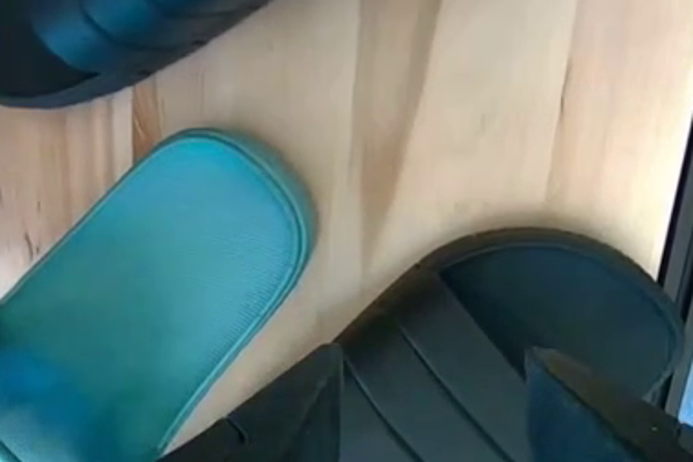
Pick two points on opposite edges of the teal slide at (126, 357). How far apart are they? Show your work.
Physical span ≈ 9.3 cm
Endpoints: (41, 259), (183, 422)
Span in the image = √((183 − 41)² + (422 − 259)²) = 216 px
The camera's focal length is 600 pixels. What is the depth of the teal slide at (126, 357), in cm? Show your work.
Distance = focal length × physical span ÷ span in the image = 600 × 9.3 ÷ 216 = 25.8 cm
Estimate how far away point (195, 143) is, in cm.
24.0
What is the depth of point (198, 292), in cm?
25.1
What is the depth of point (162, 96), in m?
0.25
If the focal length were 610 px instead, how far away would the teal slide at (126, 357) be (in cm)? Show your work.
Distance = focal length × physical span ÷ span in the image = 610 × 9.3 ÷ 216 = 26.3 cm
